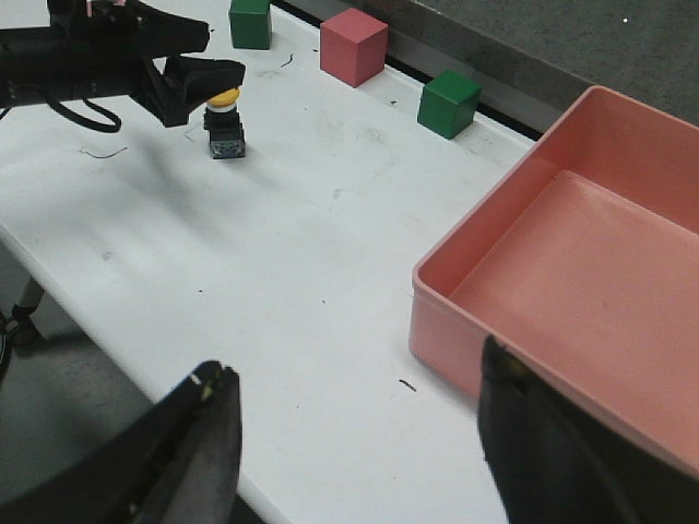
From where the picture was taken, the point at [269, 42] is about 27.9 inches away.
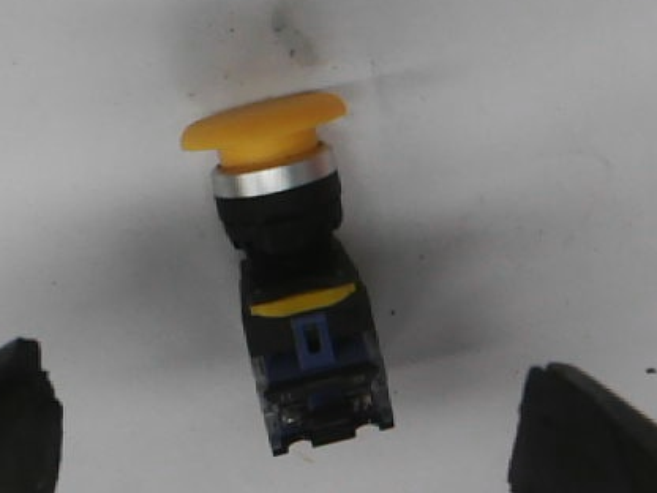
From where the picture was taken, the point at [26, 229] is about 7.6 inches away.
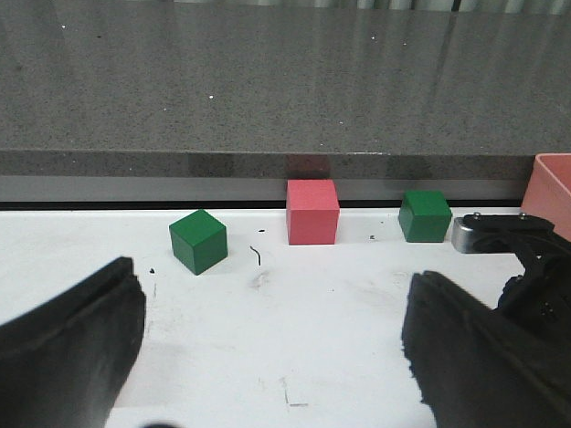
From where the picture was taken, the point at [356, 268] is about 21.6 inches away.
